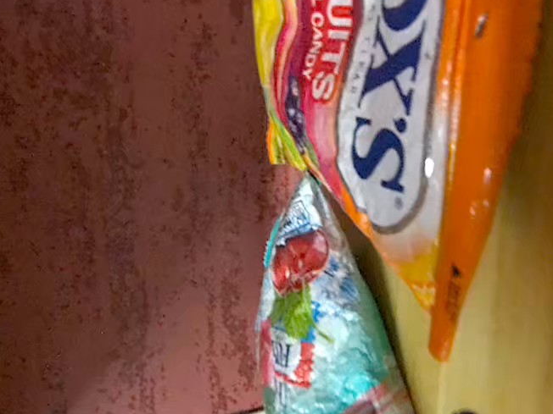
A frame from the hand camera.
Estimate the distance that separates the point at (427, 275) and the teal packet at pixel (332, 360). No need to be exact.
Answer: 73 mm
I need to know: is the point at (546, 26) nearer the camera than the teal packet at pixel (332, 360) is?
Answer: Yep
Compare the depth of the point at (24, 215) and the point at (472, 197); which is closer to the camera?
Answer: The point at (472, 197)
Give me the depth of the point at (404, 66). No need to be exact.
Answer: 125 mm
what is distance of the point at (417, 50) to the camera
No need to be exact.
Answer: 121 mm
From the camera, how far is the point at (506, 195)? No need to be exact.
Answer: 125 mm
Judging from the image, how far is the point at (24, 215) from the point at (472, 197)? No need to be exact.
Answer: 222 mm
